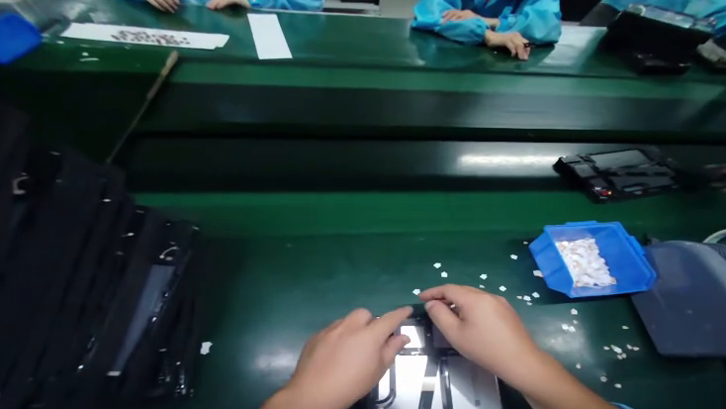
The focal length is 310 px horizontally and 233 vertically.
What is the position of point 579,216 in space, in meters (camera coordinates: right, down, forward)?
(0.388, 0.026, 0.536)

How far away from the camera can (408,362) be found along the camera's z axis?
0.306 meters

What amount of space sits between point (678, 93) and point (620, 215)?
835 millimetres

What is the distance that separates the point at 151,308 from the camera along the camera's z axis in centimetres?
29.3

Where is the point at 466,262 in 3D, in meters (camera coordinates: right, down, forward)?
(0.157, 0.113, 0.450)

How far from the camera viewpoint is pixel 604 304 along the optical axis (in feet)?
1.299

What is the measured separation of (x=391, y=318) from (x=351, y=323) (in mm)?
44

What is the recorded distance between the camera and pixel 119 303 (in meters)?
0.280

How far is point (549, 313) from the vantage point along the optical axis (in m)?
0.385

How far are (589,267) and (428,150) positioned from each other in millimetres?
419

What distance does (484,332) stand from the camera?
248 millimetres

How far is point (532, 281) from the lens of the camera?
0.424 metres

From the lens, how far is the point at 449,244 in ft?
1.522

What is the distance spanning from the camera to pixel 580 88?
3.561 ft

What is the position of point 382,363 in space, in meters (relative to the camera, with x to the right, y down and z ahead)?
(0.017, 0.201, 0.268)
